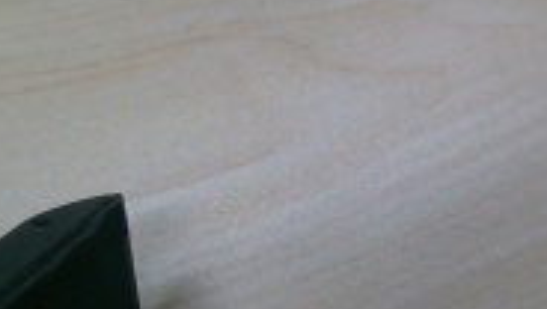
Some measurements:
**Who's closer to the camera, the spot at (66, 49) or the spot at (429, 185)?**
spot at (429, 185)

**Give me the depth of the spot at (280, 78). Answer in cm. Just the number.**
12.3

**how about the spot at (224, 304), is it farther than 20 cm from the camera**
no

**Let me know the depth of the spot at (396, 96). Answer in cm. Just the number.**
11.7

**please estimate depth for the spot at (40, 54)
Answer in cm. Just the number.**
13.4

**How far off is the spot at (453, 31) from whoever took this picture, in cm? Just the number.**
12.2

